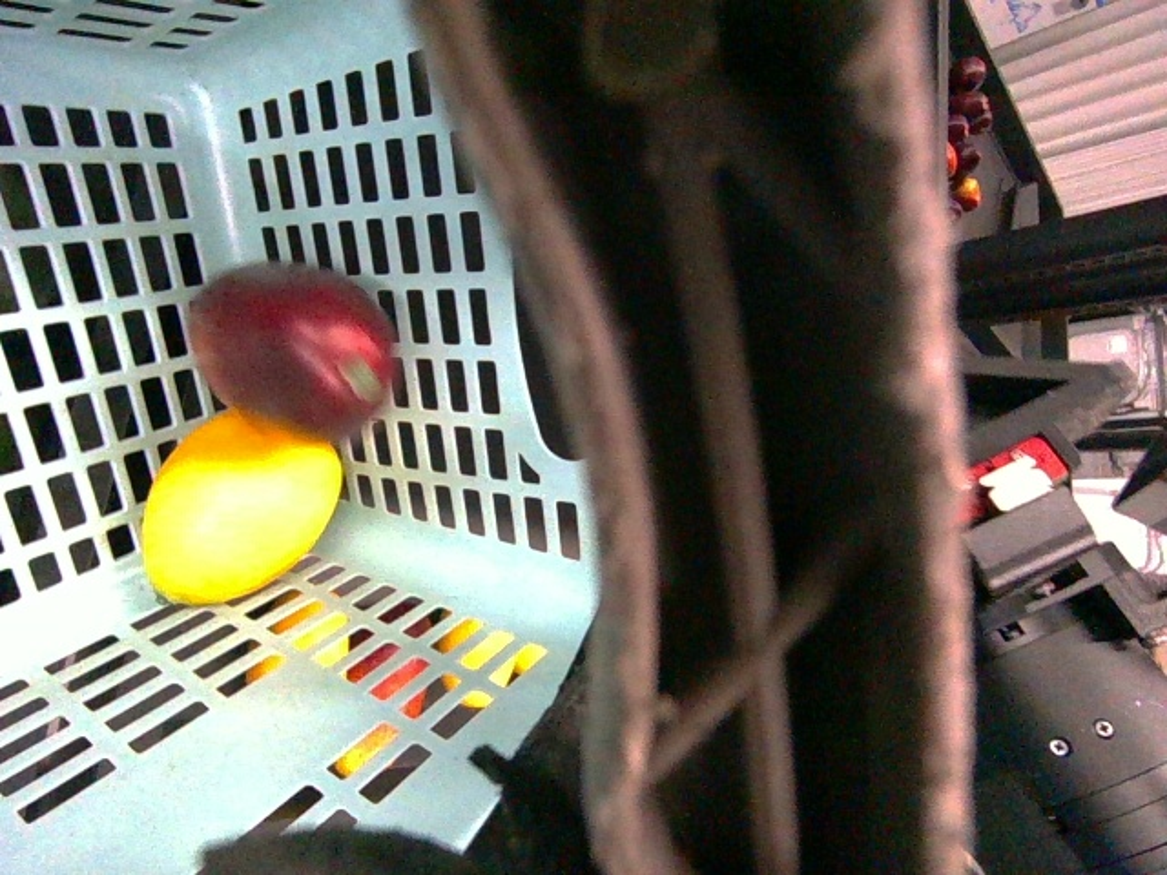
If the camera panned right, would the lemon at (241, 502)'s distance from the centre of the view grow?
yes
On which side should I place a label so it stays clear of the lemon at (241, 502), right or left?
right
